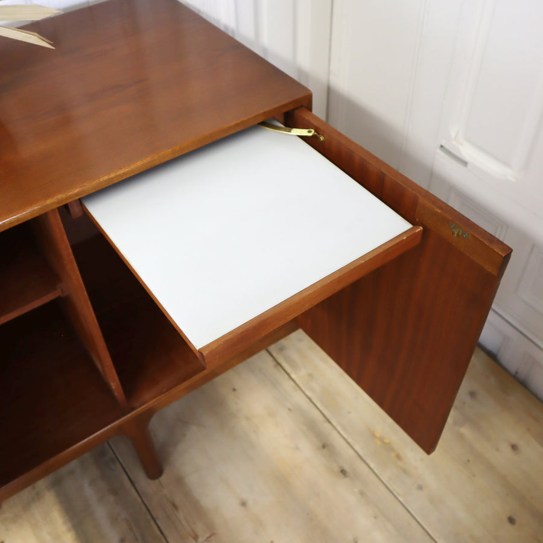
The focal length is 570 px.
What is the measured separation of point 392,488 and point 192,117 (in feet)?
2.43

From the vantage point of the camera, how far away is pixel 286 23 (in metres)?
1.14

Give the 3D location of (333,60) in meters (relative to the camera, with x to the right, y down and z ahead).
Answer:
(0.13, -0.45, 1.22)

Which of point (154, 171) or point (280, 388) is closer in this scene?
point (154, 171)

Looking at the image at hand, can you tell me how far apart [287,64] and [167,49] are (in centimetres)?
36

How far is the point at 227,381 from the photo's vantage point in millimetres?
1214

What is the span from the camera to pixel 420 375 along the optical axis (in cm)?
91

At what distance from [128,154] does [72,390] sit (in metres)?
0.44

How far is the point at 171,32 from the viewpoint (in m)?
0.96

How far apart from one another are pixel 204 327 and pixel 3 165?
1.13 ft

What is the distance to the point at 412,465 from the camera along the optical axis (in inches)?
42.4

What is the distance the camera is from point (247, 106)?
2.63 feet

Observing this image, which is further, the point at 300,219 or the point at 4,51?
the point at 4,51

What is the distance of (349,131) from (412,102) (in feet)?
0.75

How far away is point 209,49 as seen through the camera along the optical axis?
92 cm

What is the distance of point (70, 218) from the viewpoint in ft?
3.69

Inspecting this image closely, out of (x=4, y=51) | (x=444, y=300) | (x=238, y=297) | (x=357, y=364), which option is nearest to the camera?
(x=238, y=297)

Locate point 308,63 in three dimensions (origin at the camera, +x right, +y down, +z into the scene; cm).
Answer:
(8, -44, 121)

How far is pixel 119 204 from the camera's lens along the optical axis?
734mm

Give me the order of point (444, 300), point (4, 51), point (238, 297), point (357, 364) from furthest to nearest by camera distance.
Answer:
point (357, 364) → point (4, 51) → point (444, 300) → point (238, 297)

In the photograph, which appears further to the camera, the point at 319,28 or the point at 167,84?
the point at 319,28

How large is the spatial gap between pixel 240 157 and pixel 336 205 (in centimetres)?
17

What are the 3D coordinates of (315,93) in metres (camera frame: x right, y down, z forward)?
(0.10, -0.39, 1.27)
